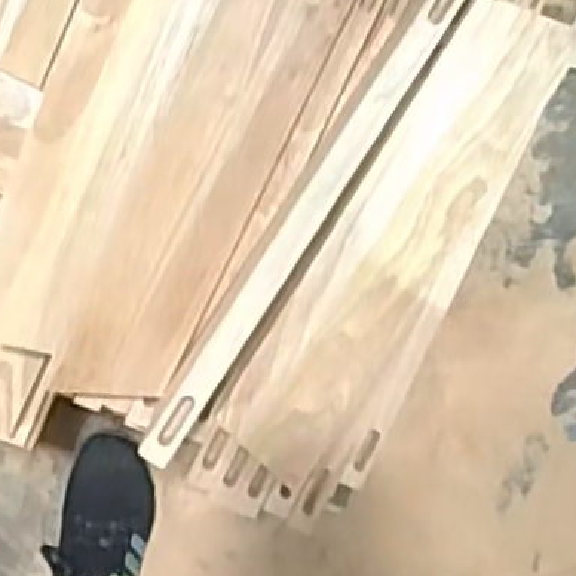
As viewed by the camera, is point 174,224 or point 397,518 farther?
point 397,518

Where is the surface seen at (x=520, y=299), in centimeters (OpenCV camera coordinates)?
(24.6, 1.1, 108.3)

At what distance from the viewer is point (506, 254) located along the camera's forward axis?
42.22 inches

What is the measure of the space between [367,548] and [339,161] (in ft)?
2.011

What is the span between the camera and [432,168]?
68.2 centimetres

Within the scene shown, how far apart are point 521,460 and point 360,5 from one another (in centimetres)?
61.8

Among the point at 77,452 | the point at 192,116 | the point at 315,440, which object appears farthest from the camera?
the point at 77,452

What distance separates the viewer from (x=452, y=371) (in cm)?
109.1

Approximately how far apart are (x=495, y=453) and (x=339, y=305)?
491 mm

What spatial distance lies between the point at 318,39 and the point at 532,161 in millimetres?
465

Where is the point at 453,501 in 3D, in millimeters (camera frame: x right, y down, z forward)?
(179, 231, 1116)

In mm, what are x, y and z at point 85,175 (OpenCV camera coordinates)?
(-135, -75, 672)

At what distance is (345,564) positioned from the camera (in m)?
1.115

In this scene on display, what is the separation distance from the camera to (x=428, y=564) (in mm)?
1122

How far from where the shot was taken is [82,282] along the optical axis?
2.198ft

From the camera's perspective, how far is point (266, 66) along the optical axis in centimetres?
65.5

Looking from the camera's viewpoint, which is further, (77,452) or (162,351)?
(77,452)

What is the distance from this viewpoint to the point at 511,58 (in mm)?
678

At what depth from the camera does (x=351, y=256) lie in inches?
27.26

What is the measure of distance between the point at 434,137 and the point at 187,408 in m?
0.243

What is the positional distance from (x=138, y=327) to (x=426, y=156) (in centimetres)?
22.4

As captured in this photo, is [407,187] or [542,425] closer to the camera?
[407,187]

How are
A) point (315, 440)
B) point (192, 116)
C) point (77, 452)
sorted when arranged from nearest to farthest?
point (192, 116)
point (315, 440)
point (77, 452)
